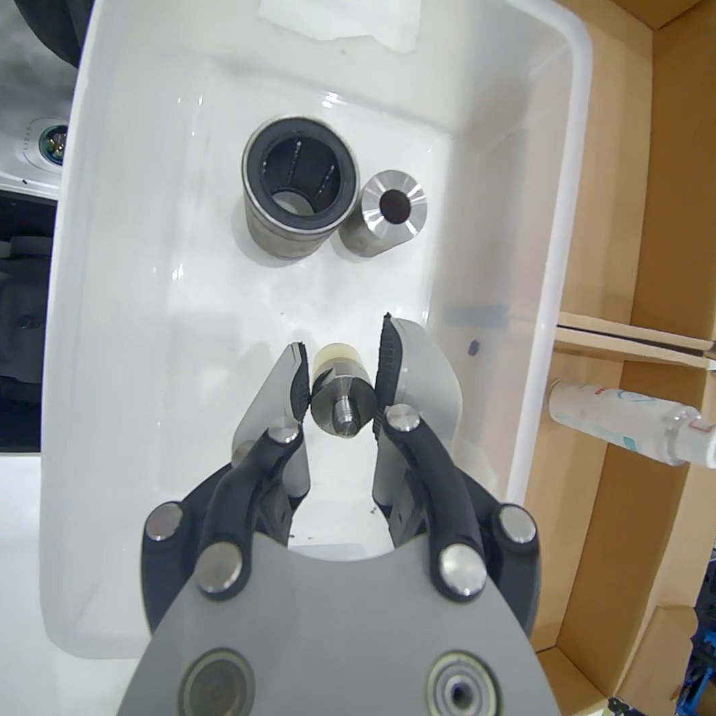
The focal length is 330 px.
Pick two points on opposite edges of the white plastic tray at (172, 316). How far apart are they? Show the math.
True size ≈ 19.9 cm
Edges: (49, 315), (552, 339)
Size in pixels = √((552 - 49)² + (339 - 315)²) = 504 px
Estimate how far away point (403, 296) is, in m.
0.233
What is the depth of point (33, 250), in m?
0.435
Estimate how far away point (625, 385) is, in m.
0.297
